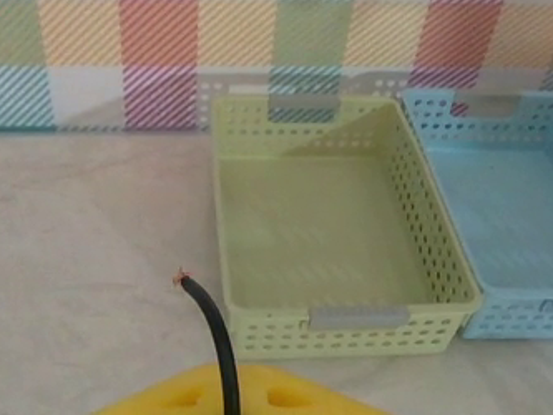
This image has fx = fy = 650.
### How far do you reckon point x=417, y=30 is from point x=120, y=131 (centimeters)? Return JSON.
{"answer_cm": 38.1}

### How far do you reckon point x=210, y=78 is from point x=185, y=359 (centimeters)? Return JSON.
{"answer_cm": 34.8}

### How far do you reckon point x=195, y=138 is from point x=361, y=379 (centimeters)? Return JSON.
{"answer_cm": 35.3}

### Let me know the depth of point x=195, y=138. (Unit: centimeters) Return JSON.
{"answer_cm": 78.4}

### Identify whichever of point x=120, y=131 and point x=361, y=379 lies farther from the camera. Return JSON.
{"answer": "point x=120, y=131"}

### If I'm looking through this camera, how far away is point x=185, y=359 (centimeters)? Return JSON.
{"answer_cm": 57.5}

